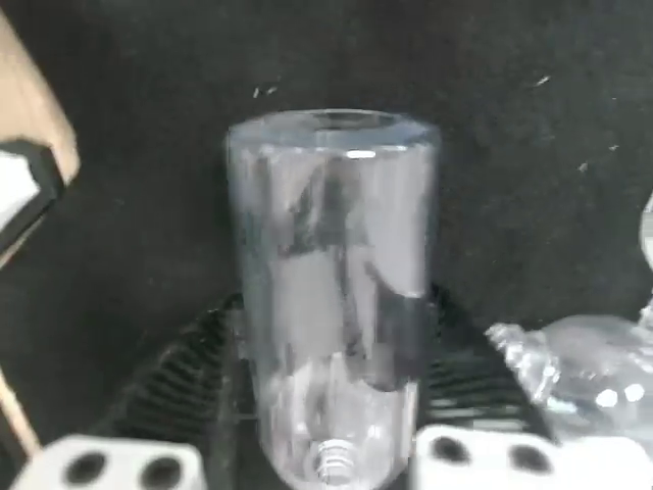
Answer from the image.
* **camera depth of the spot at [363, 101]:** 123 mm
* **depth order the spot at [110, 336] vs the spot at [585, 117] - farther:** the spot at [110, 336]
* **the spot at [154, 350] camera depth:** 149 mm
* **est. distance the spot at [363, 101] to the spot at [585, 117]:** 59 mm
